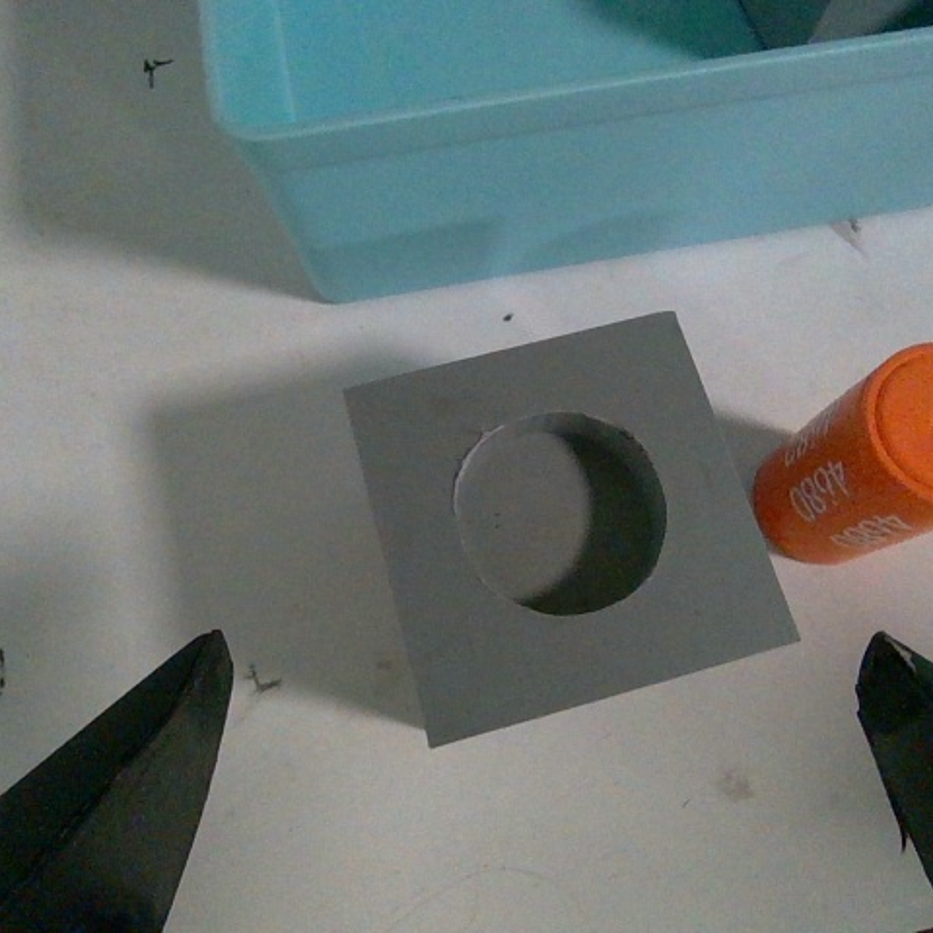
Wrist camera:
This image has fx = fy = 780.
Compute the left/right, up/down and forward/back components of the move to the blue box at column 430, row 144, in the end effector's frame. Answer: Shift 0.016 metres left, 0.044 metres up and 0.142 metres forward.
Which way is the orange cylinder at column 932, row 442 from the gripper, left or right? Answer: Should be right.
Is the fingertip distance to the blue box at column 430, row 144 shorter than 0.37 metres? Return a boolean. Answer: true
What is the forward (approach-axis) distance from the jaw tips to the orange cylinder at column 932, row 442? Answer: Looks like 0.094 metres.
